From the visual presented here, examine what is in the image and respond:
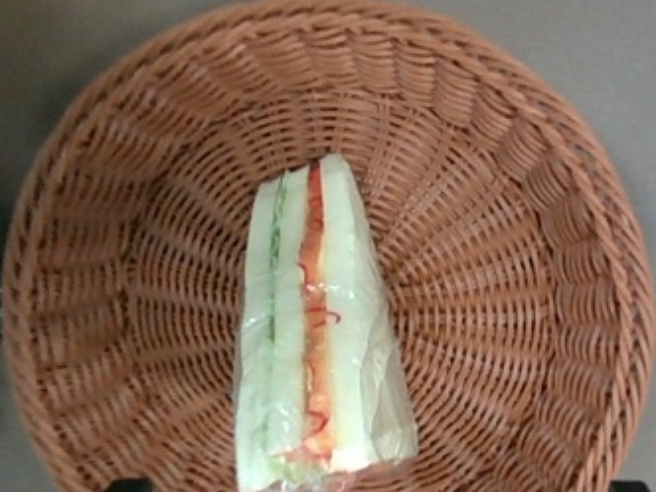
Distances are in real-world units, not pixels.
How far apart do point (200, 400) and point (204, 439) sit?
0.84 inches

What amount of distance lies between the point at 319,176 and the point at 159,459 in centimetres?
16.9

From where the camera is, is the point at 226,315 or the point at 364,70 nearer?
the point at 364,70

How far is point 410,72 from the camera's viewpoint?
0.337 m

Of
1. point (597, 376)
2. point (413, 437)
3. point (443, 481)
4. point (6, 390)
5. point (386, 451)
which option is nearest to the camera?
point (386, 451)

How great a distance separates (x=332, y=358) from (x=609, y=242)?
0.123 m

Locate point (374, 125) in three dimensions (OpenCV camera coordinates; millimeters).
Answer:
(23, -57, 363)

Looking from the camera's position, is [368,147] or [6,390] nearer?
[368,147]

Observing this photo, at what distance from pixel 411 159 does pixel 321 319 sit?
0.328ft

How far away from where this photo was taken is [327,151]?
1.208 feet

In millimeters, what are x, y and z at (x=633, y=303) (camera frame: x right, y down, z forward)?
(130, 25, 312)

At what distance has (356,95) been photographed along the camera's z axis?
0.367 metres

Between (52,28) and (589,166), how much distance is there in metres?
0.274

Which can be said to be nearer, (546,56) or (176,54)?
(176,54)

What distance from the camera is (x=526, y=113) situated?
0.307 m

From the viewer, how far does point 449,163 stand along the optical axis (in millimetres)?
358

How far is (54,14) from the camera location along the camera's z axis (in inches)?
15.90

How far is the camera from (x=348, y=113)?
0.365 meters

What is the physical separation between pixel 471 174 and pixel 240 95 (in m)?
0.115

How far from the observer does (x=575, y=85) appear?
357 millimetres

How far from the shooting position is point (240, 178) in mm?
382

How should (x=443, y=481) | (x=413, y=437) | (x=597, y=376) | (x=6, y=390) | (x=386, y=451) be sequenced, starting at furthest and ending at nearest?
(x=6, y=390) > (x=443, y=481) > (x=413, y=437) > (x=597, y=376) > (x=386, y=451)

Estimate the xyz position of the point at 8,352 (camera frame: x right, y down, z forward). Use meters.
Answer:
(-0.143, 0.049, 0.374)
